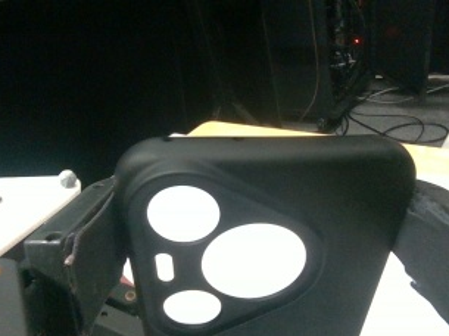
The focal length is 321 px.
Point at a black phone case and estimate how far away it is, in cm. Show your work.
Pixel: (262, 243)
Endpoints: (128, 245), (394, 243)
Size in the image = sqrt((394 - 128)^2 + (245 - 243)^2) = 266 px
Actual size ≈ 7.1 cm
Distance = focal length * actual size / size in the image = 321 * 7.1 / 266 = 8.6 cm
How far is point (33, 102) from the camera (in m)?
0.983
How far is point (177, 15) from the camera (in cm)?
140.5
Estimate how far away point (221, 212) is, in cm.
7.8
